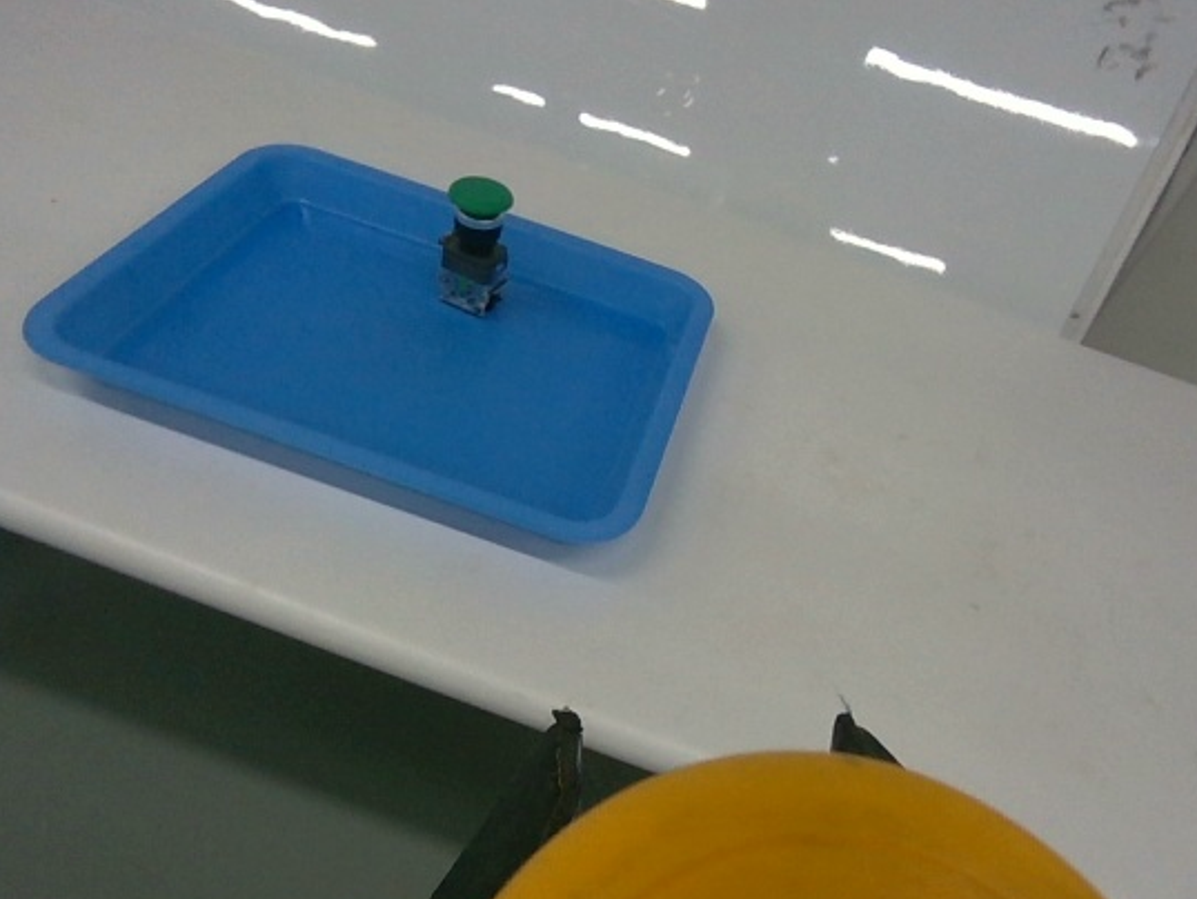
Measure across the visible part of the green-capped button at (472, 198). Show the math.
True span ≈ 3.5 cm
Endpoints: (450, 198), (512, 198)
Span in the image = 512 - 450 = 62 px
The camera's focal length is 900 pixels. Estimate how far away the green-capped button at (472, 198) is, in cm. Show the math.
Distance from the camera = focal length · true span / span in the image = 900 · 3.5 / 62 = 50.8 cm
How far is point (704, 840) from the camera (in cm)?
7.2
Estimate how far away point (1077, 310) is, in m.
0.722
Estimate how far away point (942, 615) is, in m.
0.486
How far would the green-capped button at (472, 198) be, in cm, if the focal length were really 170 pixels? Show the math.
Distance from the camera = focal length · true span / span in the image = 170 · 3.5 / 62 = 9.6 cm
